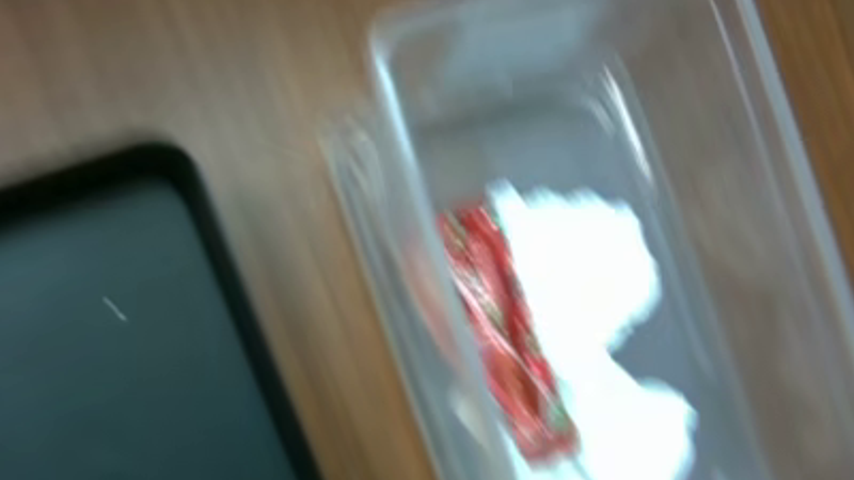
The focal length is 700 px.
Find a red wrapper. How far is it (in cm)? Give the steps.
Location: (519, 374)
Opposite edges: (460, 211), (551, 459)
Span in pixels = √((551 - 460)² + (459 - 211)²) = 264 px
True span ≈ 13.5 cm
Depth = focal length × true span / span in pixels = 700 × 13.5 / 264 = 35.8 cm
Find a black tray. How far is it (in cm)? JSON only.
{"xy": [30, 370], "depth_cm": 33.5}
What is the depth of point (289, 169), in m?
0.371
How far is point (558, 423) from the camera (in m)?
0.344
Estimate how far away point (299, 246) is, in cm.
36.9
